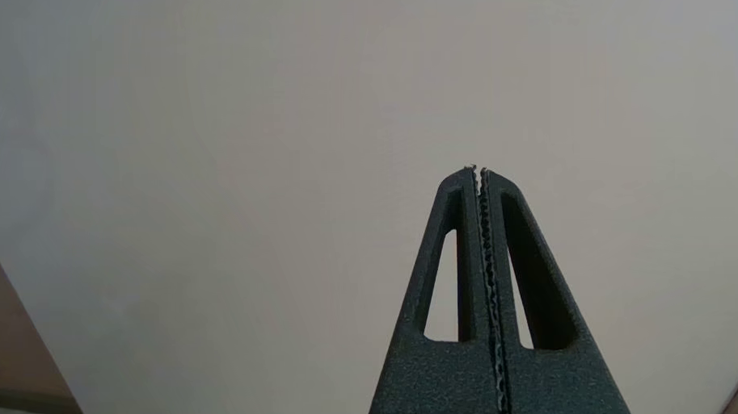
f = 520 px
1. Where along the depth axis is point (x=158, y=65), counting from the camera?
Close to 483 millimeters.
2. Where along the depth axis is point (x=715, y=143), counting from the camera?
Close to 446 millimeters.
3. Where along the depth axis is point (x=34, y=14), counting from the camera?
Close to 474 millimeters.
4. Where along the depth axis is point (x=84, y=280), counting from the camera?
Close to 663 millimeters.
